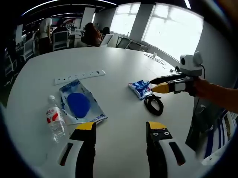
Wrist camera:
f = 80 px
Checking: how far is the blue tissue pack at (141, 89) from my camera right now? Depth: 38.8cm.
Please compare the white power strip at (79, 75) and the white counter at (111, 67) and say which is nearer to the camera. That's the white power strip.
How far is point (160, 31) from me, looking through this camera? Approximately 173.8cm.
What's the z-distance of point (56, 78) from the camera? Point (56, 78) sits about 30.8cm away.
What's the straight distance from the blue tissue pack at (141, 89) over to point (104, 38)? Roughly 152.6cm in a straight line.
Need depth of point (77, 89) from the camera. Around 28.6cm.
